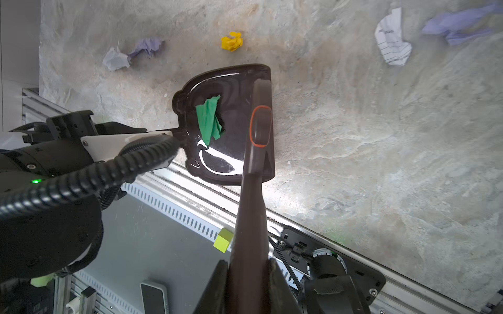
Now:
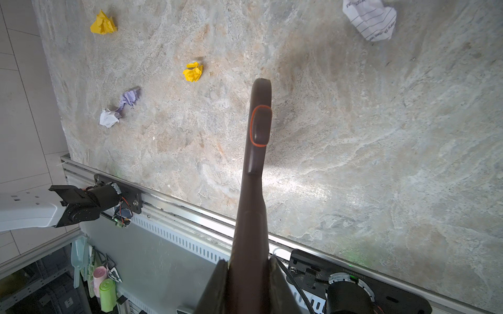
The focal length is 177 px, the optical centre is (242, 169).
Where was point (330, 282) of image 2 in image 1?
[314, 256]
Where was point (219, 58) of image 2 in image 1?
[261, 38]
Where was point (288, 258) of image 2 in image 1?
[279, 234]
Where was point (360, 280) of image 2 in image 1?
[338, 255]
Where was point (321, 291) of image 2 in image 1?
[304, 264]
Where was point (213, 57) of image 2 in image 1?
[255, 35]
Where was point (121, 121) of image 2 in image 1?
[129, 67]
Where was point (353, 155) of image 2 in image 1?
[354, 150]
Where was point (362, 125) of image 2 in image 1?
[367, 127]
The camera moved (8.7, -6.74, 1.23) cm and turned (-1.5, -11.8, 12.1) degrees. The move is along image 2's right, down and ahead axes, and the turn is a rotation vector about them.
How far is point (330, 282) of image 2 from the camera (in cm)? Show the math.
In image 1: (314, 256)
Lens distortion: small, but non-square pixels can throw off triangulation
Estimated depth ≈ 30.1 cm
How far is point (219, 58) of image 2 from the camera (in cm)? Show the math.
In image 1: (261, 38)
Lens distortion: small, but non-square pixels can throw off triangulation
Estimated depth ≈ 29.4 cm
